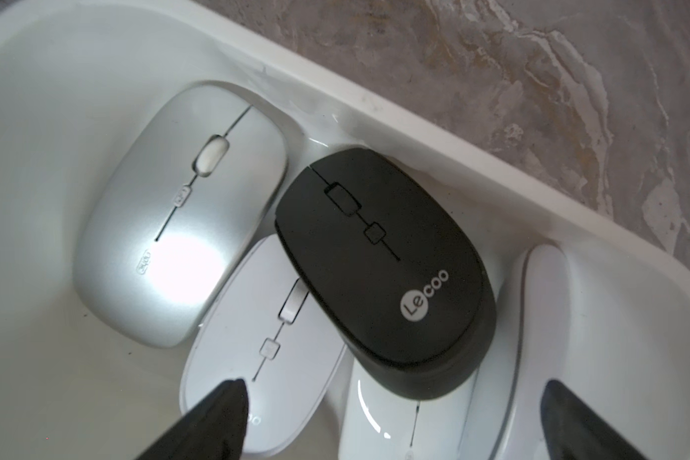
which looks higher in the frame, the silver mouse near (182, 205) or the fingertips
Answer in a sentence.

The silver mouse near (182, 205) is higher in the frame.

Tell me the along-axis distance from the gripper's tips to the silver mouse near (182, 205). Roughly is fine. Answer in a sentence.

It's 59 mm.

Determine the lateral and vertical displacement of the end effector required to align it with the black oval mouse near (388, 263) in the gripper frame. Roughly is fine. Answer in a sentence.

That's 3 mm left and 17 mm up.

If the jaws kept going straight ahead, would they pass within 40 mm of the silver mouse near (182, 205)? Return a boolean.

False

